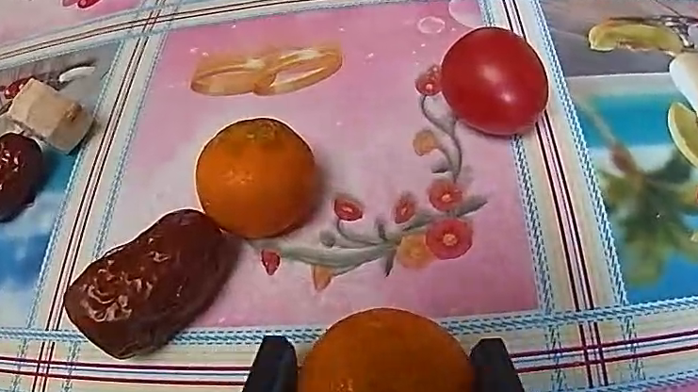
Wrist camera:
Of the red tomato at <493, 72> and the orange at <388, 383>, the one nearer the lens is the orange.
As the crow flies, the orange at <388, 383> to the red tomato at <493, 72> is 3.6 inches.
